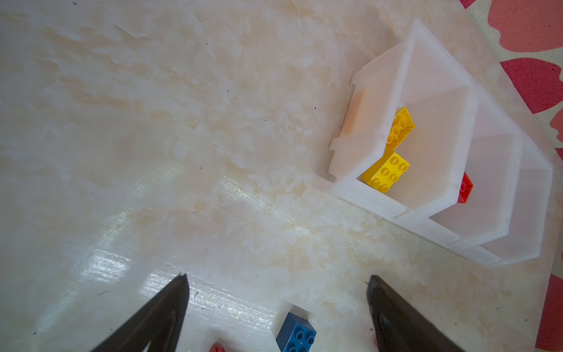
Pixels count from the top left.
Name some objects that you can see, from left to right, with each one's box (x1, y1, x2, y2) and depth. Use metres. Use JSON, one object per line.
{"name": "blue toy brick", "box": [276, 312, 316, 352], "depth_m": 0.213}
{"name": "white plastic bin", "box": [329, 21, 477, 221], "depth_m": 0.245}
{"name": "yellow toy brick", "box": [361, 149, 410, 193], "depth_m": 0.250}
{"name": "yellow toy brick", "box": [386, 107, 415, 150], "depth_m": 0.270}
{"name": "white plastic bin", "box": [408, 87, 522, 249], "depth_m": 0.282}
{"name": "red toy brick", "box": [457, 172, 473, 204], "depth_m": 0.278}

